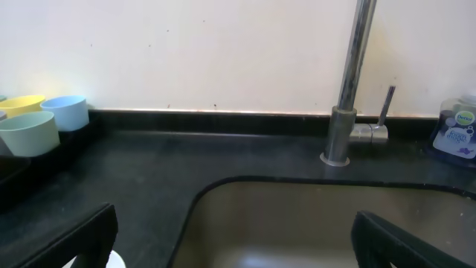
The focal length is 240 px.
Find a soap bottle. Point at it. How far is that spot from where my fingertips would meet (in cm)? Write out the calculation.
Where the fingertips would meet: at (237, 211), depth ≈ 9.9 cm
Soap bottle: at (451, 145), depth ≈ 41.0 cm
Ahead = object depth - fingertip depth = 41.0 - 9.9 = 31.1 cm
Right of the fingertips ≈ 36.4 cm
Down from the fingertips ≈ -1.5 cm
Total distance = √(ahead² + right² + down²) = √(31.1² + 36.4² + (-1.5)²) = 47.9 cm
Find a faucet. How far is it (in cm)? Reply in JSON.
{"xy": [346, 131], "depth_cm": 37.8}
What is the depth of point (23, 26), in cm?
45.6
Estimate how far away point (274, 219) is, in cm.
40.7
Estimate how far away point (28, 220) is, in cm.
30.8
